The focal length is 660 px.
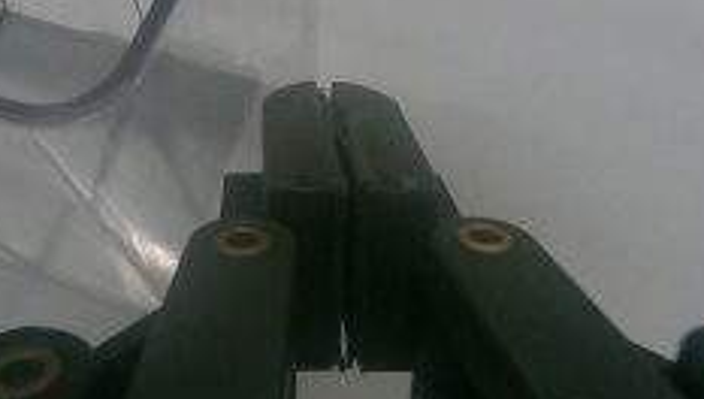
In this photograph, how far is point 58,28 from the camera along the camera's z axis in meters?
0.158

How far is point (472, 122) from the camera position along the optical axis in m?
0.152

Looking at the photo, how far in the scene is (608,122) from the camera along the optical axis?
0.154m

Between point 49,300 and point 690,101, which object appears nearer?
point 49,300

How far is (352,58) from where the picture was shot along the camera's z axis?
0.518 feet

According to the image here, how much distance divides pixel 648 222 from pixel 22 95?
14.4cm

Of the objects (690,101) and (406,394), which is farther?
(690,101)

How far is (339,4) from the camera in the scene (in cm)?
16.4

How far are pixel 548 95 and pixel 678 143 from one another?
1.14 inches

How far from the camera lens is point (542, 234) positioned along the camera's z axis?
0.143 meters

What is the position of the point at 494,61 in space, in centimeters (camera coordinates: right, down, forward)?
(3.3, -3.3, 15.9)

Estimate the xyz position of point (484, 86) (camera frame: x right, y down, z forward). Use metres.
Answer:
(0.031, -0.027, 0.156)

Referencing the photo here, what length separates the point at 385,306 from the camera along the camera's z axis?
82 millimetres

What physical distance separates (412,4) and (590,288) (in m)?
0.078

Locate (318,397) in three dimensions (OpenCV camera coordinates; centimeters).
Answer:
(-0.7, 3.7, 12.7)

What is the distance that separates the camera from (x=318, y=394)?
127 mm

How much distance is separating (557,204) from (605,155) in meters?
0.017

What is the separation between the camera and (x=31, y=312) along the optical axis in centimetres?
11.8

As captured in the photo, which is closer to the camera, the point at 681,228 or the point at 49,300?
the point at 49,300
